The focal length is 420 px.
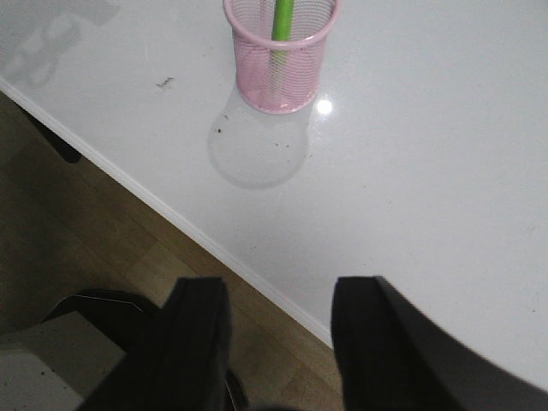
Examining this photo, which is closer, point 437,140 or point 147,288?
point 437,140

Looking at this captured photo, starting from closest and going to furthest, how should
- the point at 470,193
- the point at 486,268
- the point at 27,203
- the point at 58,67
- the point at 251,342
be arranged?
the point at 486,268 < the point at 470,193 < the point at 58,67 < the point at 251,342 < the point at 27,203

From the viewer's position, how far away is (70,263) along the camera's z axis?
3.810 feet

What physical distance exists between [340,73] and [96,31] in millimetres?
249

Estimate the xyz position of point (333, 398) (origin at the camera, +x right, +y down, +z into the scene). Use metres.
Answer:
(0.153, 0.500, 1.046)

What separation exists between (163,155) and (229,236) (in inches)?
3.85

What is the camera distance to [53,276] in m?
1.149

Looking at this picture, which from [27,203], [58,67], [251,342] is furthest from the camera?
[27,203]

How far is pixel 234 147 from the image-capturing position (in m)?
0.388

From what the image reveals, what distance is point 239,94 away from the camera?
0.408 m

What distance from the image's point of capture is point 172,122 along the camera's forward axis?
0.396 meters

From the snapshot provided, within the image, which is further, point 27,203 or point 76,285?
point 27,203

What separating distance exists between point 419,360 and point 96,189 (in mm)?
1275

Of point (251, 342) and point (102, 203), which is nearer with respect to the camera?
point (251, 342)

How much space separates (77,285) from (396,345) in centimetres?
120.6

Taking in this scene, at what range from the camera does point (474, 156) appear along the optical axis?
15.31 inches

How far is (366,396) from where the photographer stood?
78mm

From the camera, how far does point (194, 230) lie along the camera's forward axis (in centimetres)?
36.2

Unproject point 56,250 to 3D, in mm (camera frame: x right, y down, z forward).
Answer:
(-594, 151, 1173)

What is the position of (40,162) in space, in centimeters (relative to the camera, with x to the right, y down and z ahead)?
(-68.4, -9.9, 126.1)

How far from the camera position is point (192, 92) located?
407 millimetres

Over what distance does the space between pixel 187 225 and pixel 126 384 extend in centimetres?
29.1
